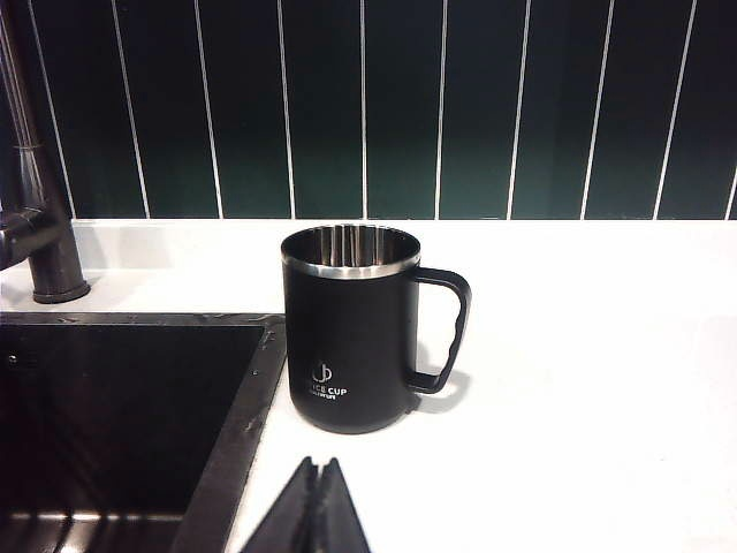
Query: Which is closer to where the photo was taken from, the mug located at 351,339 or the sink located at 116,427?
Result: The mug.
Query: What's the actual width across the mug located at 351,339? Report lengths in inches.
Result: About 4.1 inches.
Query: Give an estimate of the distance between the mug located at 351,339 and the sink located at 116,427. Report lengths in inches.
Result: About 11.8 inches.
